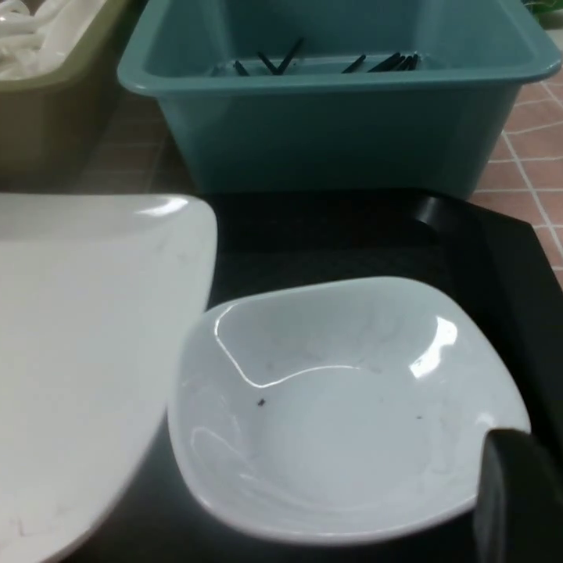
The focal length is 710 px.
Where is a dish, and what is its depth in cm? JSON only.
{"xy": [345, 393], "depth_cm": 30.9}
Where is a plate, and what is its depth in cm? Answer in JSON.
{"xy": [5, 306], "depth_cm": 36.1}
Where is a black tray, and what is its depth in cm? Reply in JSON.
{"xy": [313, 237], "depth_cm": 40.6}
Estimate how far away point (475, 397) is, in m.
0.278
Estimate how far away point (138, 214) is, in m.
0.394
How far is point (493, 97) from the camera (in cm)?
36.4
